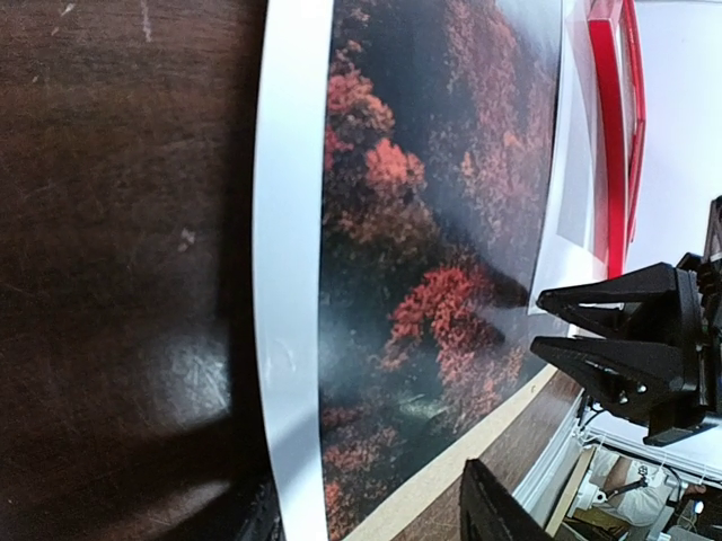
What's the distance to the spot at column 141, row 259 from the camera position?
Depth: 6.1 cm.
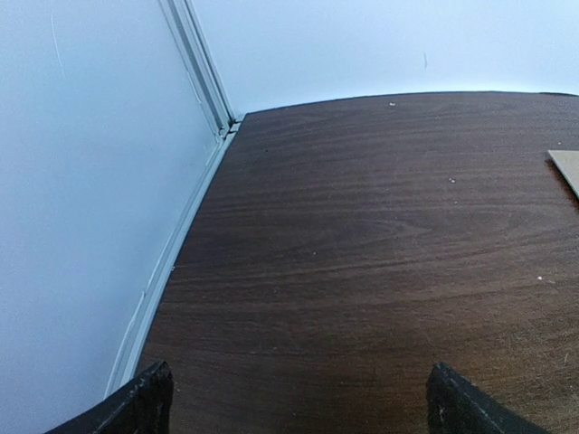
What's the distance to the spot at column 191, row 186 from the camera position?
Depth: 36.7 cm.
